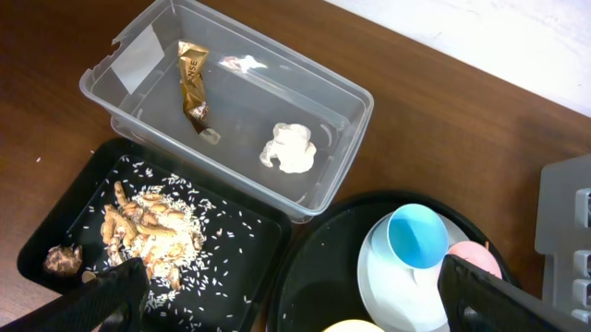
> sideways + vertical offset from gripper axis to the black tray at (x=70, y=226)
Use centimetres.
left: 28.6 cm, down: 16.2 cm
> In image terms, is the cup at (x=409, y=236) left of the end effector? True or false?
false
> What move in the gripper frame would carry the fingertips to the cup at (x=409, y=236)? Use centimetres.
right: 14.6 cm, down: 17.8 cm, forward: 23.5 cm
